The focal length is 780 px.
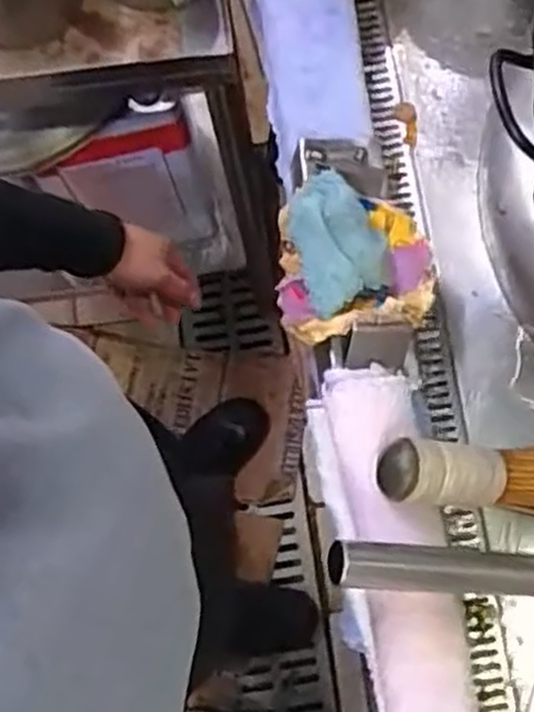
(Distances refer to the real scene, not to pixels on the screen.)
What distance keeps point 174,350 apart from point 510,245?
0.94m

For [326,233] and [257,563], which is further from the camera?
[257,563]

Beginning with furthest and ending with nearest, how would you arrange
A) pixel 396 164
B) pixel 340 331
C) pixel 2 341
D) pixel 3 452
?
1. pixel 396 164
2. pixel 340 331
3. pixel 2 341
4. pixel 3 452

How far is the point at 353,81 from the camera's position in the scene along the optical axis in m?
0.80

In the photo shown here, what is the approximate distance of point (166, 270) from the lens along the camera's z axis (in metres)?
0.73

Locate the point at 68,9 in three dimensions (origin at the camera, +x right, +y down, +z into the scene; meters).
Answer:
(-0.210, -0.370, 0.904)

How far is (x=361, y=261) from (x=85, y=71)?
415mm

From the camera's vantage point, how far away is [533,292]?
0.72m

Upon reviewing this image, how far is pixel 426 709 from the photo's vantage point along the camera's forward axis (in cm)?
56.0

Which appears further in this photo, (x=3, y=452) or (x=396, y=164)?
(x=396, y=164)

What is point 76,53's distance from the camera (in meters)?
0.89

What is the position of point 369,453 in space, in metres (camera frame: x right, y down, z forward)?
(0.084, 0.079, 0.627)

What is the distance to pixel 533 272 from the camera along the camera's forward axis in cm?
71.4

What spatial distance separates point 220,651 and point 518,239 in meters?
0.99

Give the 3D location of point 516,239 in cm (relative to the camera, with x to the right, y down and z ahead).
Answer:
(23.0, -10.6, 71.7)

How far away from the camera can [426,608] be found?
57.2 cm

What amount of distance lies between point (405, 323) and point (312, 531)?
0.85 m

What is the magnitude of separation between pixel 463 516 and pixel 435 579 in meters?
0.16

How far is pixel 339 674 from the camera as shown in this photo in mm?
1348

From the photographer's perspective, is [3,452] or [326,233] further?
[326,233]

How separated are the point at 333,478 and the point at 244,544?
0.86 metres

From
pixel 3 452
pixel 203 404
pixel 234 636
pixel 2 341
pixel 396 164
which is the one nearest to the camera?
pixel 3 452

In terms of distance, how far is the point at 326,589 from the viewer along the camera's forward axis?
139.2 centimetres
